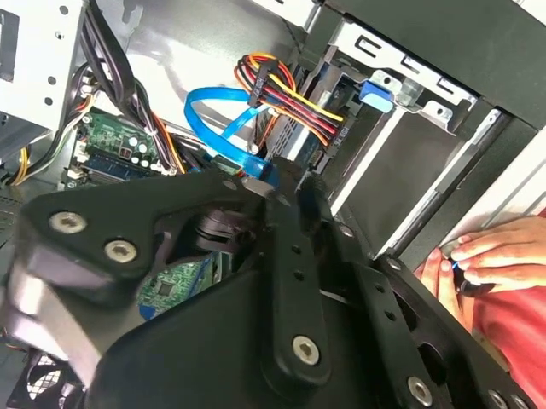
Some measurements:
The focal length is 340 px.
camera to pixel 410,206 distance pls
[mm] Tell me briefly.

Depth: 205 millimeters.

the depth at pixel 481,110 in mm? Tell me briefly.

Close to 171 millimeters.

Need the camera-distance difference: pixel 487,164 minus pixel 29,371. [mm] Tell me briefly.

-136 millimeters, approximately.

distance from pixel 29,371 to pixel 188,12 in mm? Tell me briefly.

~360 millimeters

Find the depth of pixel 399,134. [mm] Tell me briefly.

That's 277 millimeters.

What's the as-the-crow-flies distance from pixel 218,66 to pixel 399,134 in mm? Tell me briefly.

approx 170 millimeters

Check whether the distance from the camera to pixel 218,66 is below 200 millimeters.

No

